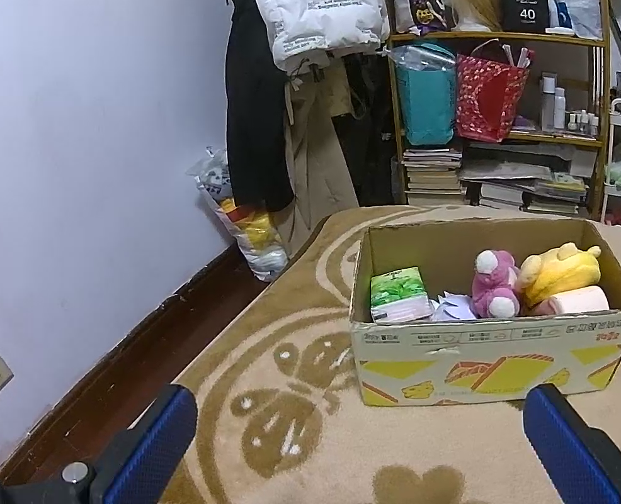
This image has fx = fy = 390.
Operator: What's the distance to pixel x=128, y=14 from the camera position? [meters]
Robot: Approximately 0.927 m.
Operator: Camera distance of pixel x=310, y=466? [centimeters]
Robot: Somewhere near 29.3 cm.
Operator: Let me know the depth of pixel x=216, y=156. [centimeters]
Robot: About 124.8 cm from the camera.
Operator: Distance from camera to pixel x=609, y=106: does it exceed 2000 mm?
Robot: no
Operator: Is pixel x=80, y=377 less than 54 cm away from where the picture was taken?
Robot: no
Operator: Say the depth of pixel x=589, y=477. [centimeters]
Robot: Somewhere near 5.6 cm.
